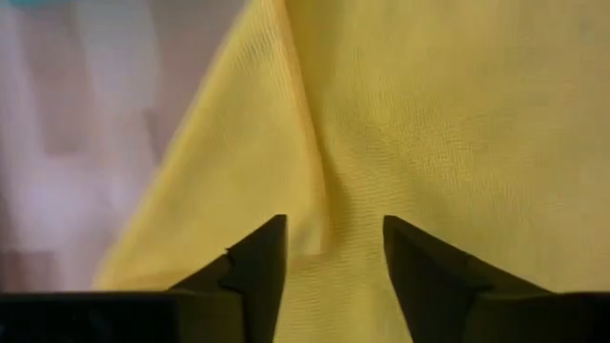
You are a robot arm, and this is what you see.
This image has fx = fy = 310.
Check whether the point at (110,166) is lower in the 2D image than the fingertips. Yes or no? No.
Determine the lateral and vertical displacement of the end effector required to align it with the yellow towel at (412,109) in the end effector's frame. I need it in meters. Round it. You'd move 0.03 m right and 0.04 m up.
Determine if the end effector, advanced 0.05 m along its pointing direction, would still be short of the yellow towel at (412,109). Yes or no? no
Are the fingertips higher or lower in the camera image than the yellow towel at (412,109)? In the camera image, the fingertips appear lower than the yellow towel at (412,109).
